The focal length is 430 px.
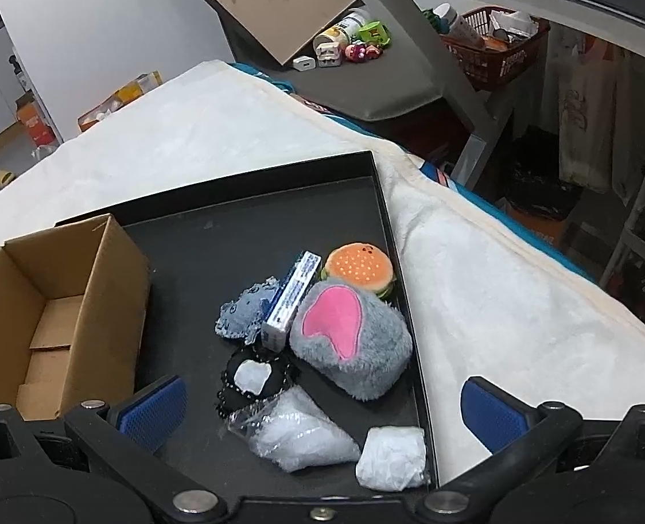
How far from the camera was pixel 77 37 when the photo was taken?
1.294 meters

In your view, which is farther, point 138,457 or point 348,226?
point 348,226

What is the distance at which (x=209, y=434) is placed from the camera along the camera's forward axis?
311 millimetres

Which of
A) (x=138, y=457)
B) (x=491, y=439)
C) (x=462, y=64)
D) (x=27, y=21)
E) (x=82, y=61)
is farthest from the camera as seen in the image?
(x=82, y=61)

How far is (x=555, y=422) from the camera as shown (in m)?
0.077

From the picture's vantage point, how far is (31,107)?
70.43 inches

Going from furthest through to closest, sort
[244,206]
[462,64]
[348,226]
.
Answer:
1. [462,64]
2. [244,206]
3. [348,226]

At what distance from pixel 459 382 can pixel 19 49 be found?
1.782m

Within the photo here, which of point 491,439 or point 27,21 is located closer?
point 491,439

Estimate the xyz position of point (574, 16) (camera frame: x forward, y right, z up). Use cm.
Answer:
(24.5, 19.2, 18.9)

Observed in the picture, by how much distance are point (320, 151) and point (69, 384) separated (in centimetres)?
39.0

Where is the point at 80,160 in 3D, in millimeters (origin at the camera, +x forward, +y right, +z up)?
(684, -446, 189)

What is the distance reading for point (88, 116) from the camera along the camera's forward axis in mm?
1308

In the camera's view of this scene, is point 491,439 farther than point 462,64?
No

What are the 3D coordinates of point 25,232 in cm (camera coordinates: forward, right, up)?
(57.9, -48.8, 5.3)

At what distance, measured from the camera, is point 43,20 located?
1.171 m

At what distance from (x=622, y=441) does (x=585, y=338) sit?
0.271m

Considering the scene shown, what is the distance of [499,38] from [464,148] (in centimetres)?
22.8

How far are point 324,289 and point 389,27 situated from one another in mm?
393

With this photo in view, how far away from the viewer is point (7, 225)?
0.611 m

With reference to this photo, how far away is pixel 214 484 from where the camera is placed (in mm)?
282

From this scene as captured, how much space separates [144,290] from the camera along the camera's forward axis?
1.264 ft

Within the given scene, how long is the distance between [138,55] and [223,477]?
5.609 ft
